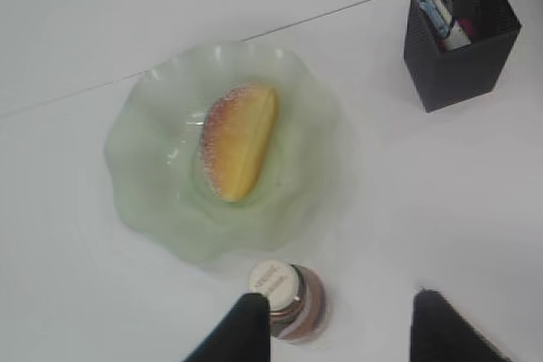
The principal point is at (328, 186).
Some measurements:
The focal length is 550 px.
Operator: I need the 3D location of the bread in the camera's coordinate frame (x right, y down, z forward). What is it in cm?
Robot: (-8.1, -6.0, 50.0)
